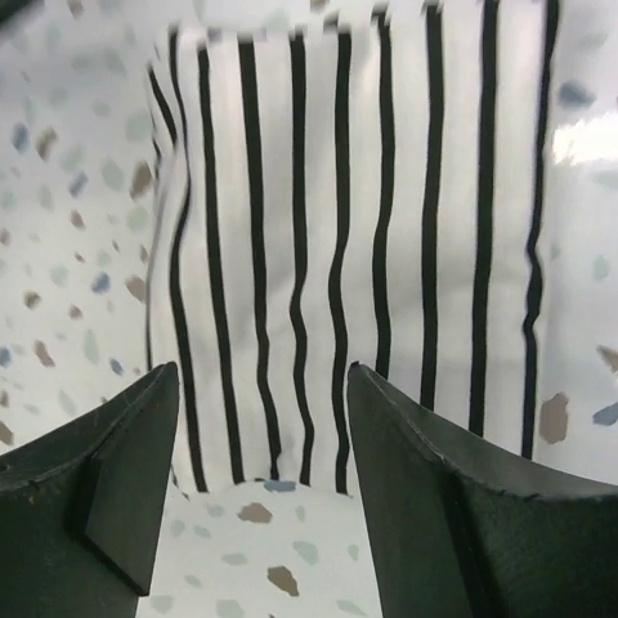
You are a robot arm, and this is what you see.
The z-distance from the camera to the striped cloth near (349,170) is two hundred eighteen millimetres.
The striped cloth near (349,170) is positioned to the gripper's right.
